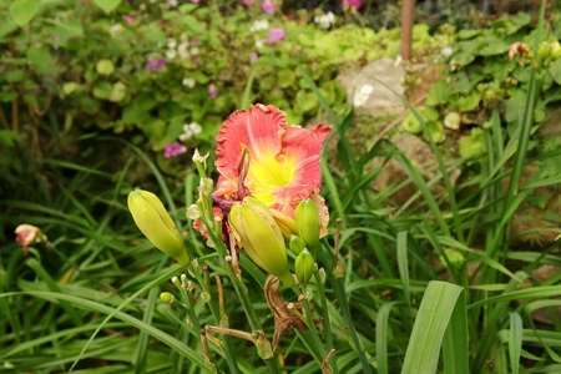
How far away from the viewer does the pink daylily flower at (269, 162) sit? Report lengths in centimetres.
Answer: It's roughly 72.2 centimetres from the lens.
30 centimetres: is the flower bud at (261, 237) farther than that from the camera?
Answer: Yes.
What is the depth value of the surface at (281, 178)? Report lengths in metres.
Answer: Somewhere near 0.730 metres.
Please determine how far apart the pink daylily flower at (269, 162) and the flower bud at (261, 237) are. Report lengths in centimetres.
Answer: Somewhere around 11.4 centimetres.
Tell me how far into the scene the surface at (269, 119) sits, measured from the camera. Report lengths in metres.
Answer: 0.711 metres, roughly.
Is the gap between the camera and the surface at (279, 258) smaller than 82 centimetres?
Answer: Yes.
